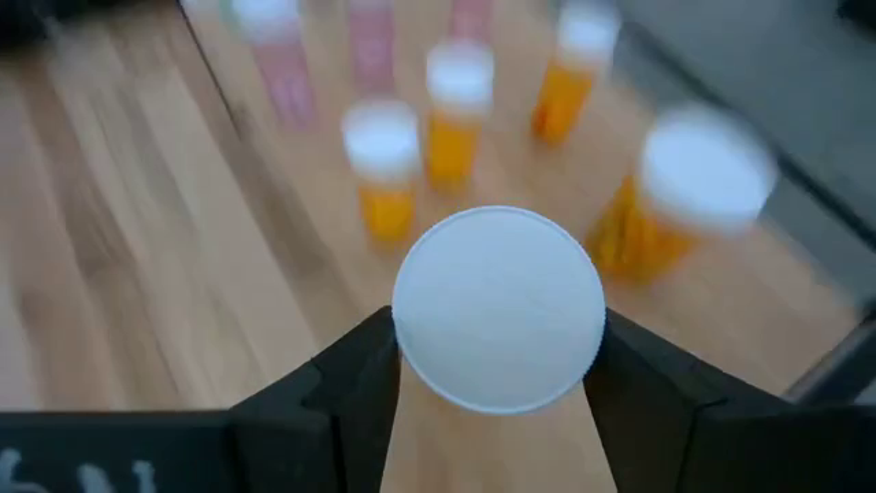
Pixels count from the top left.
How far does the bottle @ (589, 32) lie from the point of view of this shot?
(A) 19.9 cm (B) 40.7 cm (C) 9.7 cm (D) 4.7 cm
(A)

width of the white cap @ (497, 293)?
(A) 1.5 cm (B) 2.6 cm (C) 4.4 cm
(C)

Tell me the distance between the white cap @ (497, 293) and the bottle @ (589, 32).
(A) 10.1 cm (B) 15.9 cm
(B)

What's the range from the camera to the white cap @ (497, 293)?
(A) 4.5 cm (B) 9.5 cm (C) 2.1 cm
(B)

